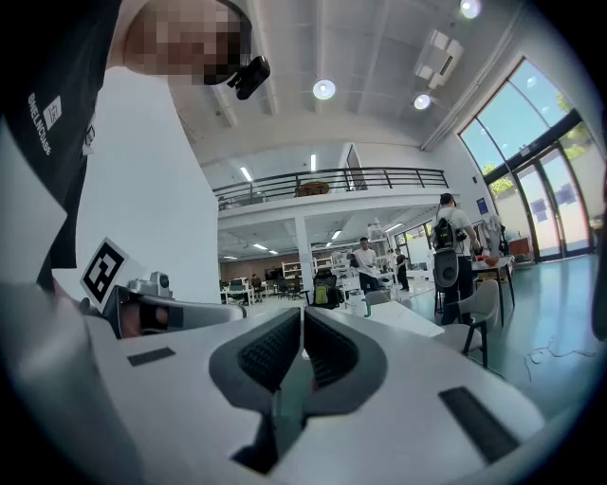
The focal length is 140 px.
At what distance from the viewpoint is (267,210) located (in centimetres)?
342.4

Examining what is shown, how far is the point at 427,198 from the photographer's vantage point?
3313mm

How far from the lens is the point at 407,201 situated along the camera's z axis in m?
3.343

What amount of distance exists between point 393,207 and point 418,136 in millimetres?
3533

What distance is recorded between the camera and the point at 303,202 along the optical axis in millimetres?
3346

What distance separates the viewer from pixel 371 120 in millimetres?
3708

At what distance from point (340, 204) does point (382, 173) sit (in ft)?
6.050

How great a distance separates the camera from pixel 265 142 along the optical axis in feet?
13.192

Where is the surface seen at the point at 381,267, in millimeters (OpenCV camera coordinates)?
(2022, 788, 3437)

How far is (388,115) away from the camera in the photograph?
3.422 meters

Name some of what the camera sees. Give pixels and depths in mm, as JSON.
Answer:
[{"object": "person", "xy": [366, 260], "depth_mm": 3073}]

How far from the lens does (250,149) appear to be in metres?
4.069

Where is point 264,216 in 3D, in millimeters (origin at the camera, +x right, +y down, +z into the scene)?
(-1003, -527, 3434)

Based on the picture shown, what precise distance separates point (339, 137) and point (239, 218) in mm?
4050

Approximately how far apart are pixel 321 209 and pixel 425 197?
10.314 feet
